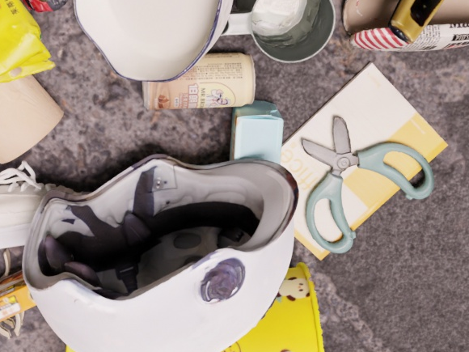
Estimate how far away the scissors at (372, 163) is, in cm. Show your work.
Edges: (337, 115), (337, 253)
Real span across the line of sight ≈ 16.0 cm
Apparent span = 253 − 115 = 138 px
Focal length ≈ 740 px
Distance = focal length × real span ÷ apparent span = 740 × 16.0 ÷ 138 = 85.8 cm
